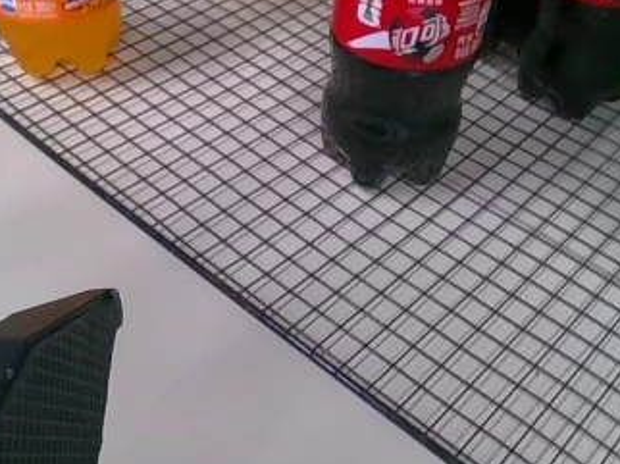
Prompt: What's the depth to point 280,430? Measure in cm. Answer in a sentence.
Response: It's about 24.9 centimetres away.

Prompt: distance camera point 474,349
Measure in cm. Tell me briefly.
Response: 28.2 centimetres from the camera.

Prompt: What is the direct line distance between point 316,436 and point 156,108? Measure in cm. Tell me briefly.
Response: Best guess: 18.8 centimetres.

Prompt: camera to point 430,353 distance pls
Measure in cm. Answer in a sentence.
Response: The camera is 27.9 centimetres from point 430,353.

